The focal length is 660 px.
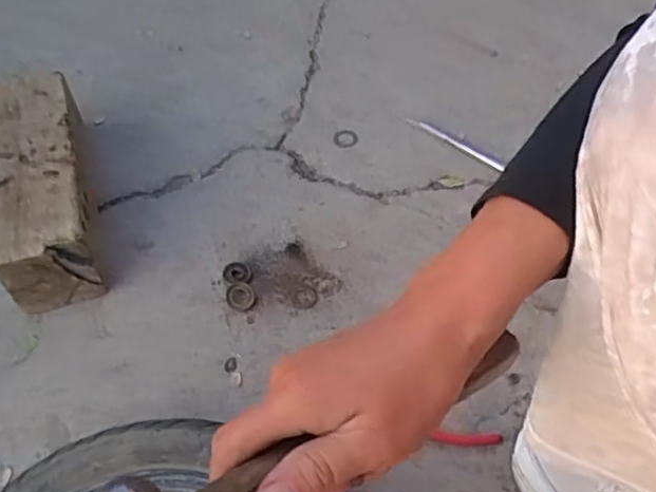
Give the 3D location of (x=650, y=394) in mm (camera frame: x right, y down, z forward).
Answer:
(138, 64, 291)

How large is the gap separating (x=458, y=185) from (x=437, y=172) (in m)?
0.029

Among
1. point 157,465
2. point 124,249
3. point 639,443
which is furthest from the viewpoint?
point 124,249

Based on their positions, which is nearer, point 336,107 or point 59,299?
point 59,299

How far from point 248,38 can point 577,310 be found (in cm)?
65.9

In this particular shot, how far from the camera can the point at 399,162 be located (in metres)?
0.784

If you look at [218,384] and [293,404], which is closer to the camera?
[293,404]

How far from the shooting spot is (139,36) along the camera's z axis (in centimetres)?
89.8

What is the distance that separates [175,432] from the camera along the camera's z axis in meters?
0.517

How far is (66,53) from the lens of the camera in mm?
850

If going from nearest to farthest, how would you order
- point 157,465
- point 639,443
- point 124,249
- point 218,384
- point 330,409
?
point 330,409 < point 639,443 < point 157,465 < point 218,384 < point 124,249

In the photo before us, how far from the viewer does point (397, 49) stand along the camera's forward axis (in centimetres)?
89.7

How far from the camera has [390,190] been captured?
756mm

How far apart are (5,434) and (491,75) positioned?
2.333 feet

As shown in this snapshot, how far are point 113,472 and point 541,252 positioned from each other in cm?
36.0

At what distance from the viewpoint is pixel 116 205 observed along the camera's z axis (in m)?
0.715

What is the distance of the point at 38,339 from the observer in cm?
62.9

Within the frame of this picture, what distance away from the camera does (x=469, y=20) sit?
943 mm

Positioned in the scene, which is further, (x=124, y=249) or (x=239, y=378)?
(x=124, y=249)

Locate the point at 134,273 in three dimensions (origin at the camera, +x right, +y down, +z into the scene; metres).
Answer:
(-0.199, 0.029, 0.674)

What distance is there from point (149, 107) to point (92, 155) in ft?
0.355

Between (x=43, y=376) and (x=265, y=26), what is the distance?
21.32 inches

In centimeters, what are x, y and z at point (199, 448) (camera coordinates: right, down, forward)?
(-10.1, 15.9, 51.0)
